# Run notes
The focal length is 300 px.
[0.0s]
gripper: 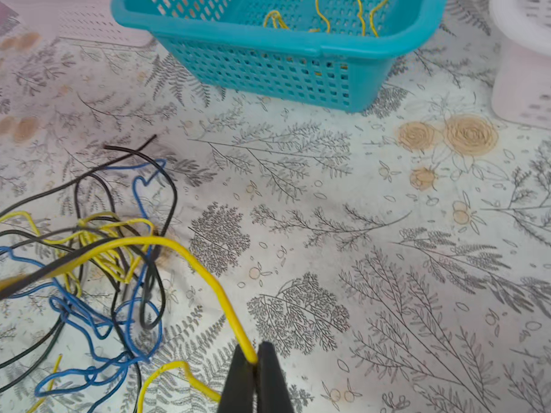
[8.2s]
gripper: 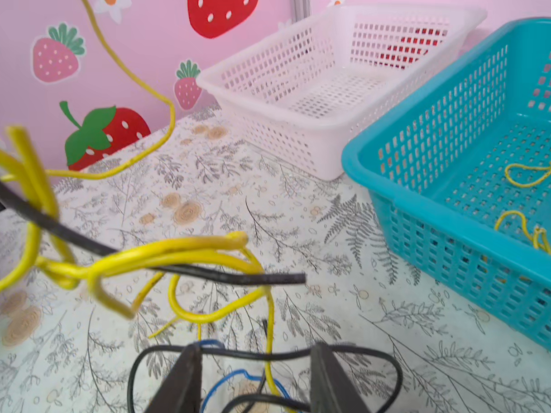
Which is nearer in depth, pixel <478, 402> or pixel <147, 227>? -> Pixel <478, 402>
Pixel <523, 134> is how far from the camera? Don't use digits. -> Thirty-eight centimetres
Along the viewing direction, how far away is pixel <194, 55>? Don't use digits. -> Sixty-one centimetres
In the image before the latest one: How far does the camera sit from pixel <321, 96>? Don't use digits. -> Twenty-seven centimetres
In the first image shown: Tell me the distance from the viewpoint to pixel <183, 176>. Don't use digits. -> Thirty centimetres
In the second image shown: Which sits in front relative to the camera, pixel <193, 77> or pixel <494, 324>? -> Pixel <494, 324>
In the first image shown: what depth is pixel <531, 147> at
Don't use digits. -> Twenty-five centimetres
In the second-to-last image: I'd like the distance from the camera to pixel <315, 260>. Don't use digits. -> Twenty-five centimetres
